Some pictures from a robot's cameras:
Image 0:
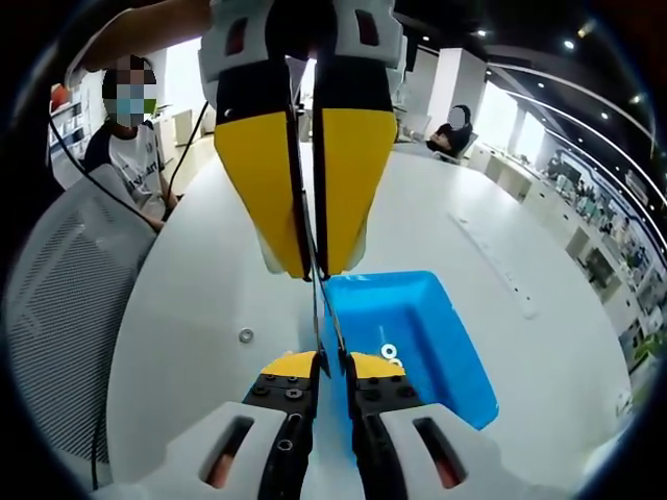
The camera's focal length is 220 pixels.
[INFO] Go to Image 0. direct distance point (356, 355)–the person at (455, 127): 2.37 m
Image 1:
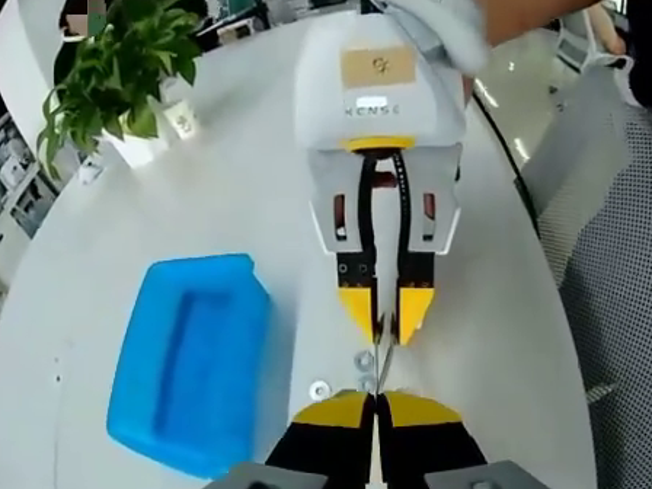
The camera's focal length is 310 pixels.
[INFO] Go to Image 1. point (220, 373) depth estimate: 0.23 m
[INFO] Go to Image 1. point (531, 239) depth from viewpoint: 0.23 m
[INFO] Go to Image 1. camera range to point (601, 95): 0.16 m
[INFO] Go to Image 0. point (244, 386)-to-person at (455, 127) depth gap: 1.52 m
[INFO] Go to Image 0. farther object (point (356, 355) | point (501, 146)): point (501, 146)
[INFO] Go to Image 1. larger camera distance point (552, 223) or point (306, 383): point (552, 223)
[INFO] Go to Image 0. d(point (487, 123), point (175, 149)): 5.69 m
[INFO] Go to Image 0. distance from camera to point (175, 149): 2.76 m
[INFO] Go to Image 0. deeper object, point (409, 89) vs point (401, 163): point (409, 89)
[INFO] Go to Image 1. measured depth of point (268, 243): 0.31 m
